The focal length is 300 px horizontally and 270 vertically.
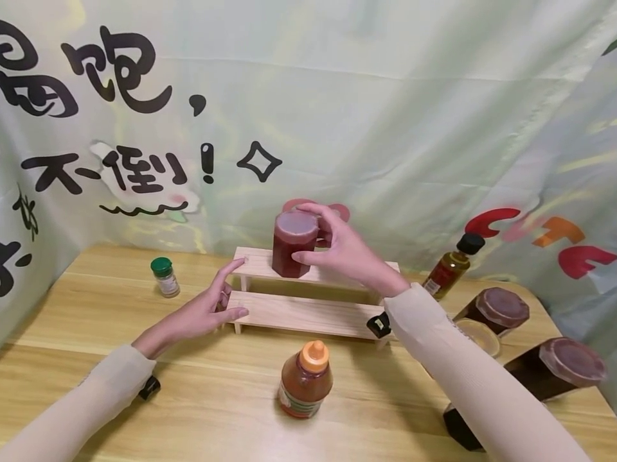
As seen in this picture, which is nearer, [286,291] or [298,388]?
[298,388]

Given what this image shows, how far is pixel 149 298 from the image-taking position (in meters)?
0.571

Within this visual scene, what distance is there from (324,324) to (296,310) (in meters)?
0.054

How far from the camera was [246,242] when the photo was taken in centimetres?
63.4

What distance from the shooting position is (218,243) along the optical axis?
2.129 feet

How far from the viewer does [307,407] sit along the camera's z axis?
400 mm

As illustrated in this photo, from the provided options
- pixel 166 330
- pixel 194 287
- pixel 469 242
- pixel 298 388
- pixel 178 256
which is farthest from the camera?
pixel 178 256

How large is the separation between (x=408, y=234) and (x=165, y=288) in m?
0.481

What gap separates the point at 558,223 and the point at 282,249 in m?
0.480

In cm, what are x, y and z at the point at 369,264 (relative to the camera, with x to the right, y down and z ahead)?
(7.9, 5.0, 41.4)

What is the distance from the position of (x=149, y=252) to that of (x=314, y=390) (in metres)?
0.505

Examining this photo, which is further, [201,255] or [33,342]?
[201,255]

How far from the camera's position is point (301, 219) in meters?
0.466

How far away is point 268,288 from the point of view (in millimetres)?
644

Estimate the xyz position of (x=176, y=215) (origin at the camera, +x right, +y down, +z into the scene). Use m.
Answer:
(-0.265, -0.035, 0.575)

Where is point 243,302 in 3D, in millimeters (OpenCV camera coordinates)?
(-117, 143, 529)

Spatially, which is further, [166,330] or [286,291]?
[286,291]

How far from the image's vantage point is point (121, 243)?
2.146ft

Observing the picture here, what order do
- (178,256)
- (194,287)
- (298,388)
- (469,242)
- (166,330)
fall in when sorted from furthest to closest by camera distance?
(178,256) → (194,287) → (469,242) → (166,330) → (298,388)

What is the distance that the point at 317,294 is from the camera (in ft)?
2.084

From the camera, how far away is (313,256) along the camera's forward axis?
0.436 m

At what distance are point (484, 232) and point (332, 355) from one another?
37.0cm

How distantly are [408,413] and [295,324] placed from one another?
0.717 ft
